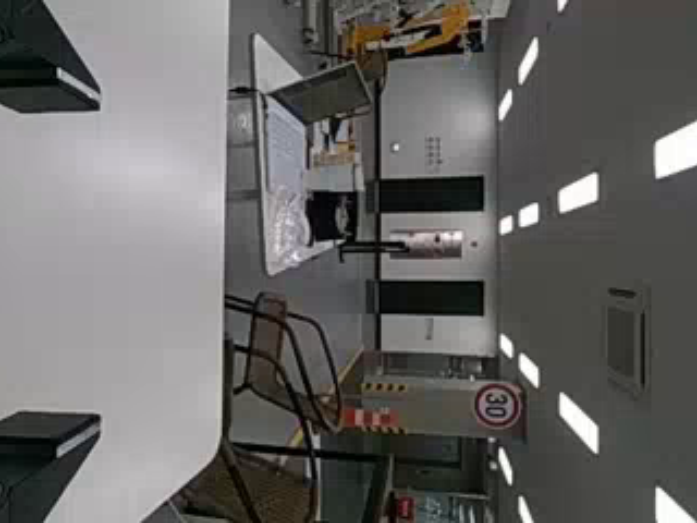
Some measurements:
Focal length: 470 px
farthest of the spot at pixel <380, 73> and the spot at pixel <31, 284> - the spot at pixel <380, 73>
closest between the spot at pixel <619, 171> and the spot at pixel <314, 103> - the spot at pixel <314, 103>
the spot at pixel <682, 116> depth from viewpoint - 3.18 m
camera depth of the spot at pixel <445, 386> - 8.02 m
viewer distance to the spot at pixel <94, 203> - 0.43 m
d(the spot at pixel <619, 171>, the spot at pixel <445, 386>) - 4.85 m
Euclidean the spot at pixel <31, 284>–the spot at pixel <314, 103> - 1.06 m
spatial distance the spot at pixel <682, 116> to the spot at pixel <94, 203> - 3.75 m
